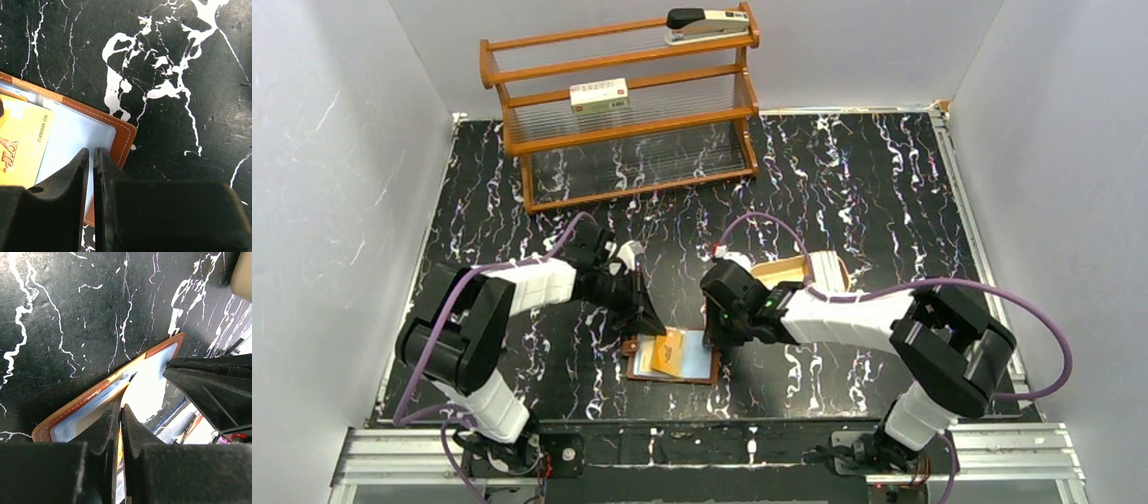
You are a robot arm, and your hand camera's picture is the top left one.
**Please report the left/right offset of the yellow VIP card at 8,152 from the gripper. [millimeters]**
69 mm left

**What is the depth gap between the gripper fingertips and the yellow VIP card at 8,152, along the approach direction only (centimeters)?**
~1.1 cm

